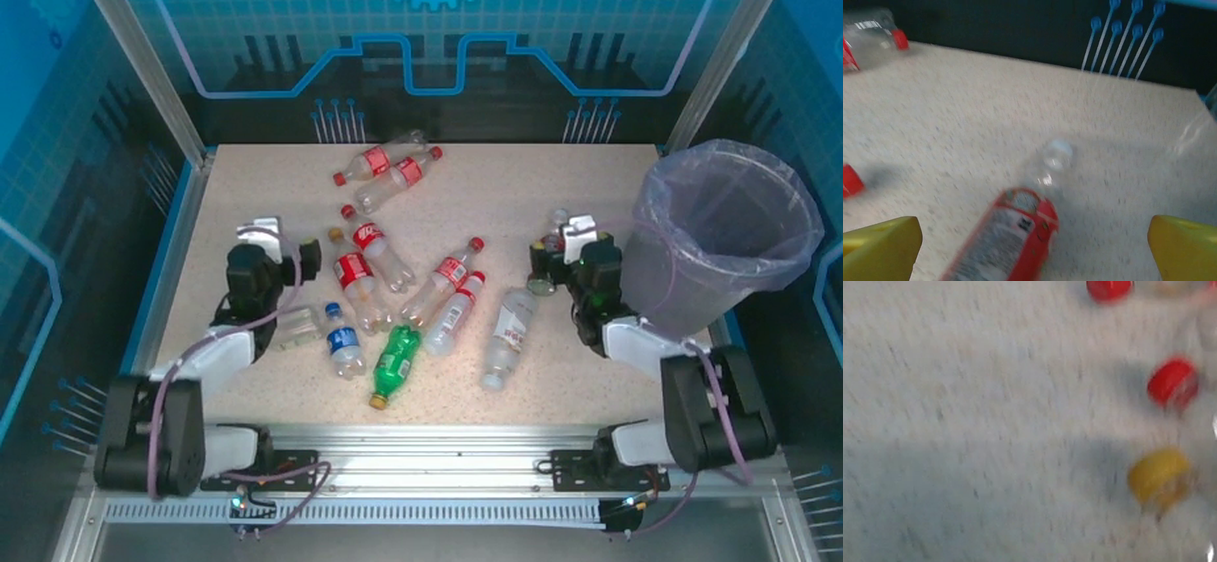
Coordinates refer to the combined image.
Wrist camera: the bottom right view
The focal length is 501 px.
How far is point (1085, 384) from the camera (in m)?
0.322
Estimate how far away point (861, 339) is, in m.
0.336
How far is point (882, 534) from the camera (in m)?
0.244
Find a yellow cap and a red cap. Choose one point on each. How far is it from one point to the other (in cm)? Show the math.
Yellow cap: at (1159, 476), depth: about 22.7 cm
Red cap: at (1172, 383), depth: about 27.5 cm
Gap across the image: about 4.7 cm
Depth gap = 27.5 - 22.7 = 4.8 cm
Straight-line distance = sqrt(gap across the image^2 + depth gap^2) = sqrt(4.7^2 + 4.8^2) = 6.7 cm
